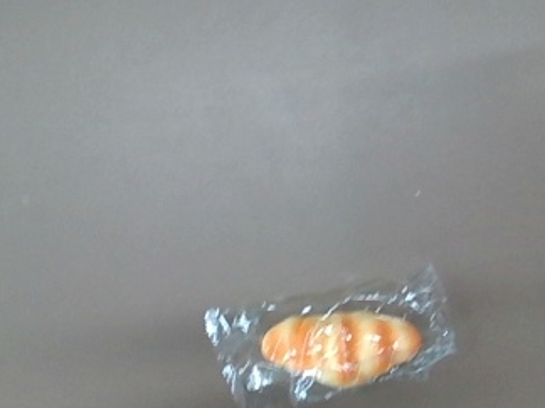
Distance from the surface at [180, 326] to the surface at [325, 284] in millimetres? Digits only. 129
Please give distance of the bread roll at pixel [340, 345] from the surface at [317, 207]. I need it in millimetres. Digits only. 117
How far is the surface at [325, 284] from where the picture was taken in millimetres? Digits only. 550
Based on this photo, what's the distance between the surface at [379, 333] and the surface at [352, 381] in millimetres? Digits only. 46
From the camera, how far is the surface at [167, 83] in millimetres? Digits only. 554
